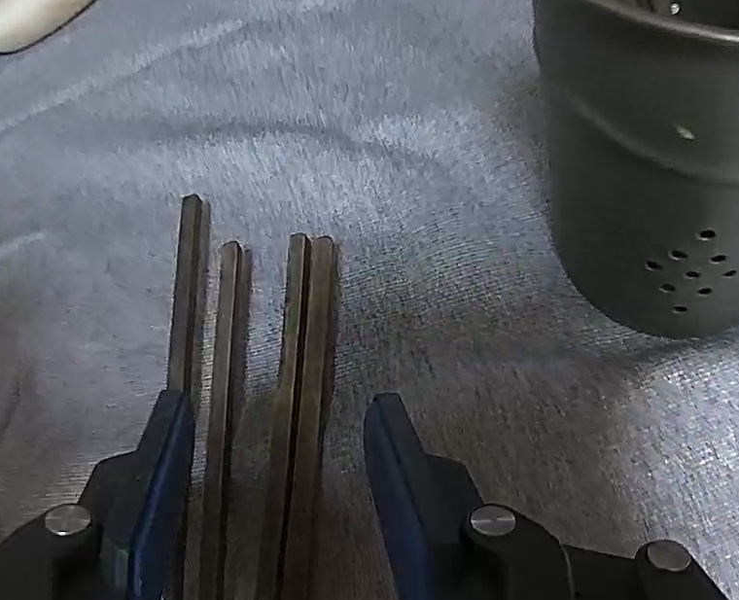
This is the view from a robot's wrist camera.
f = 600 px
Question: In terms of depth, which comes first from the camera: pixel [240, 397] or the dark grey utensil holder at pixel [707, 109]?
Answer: The dark grey utensil holder at pixel [707, 109].

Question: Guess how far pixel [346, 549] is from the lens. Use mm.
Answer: 145 millimetres.

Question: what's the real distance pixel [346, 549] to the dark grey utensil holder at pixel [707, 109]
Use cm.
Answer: 12.7 centimetres.

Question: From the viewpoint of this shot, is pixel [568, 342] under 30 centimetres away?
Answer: Yes.

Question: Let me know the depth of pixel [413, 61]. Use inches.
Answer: 9.1 inches.

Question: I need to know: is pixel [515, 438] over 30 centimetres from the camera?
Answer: No.

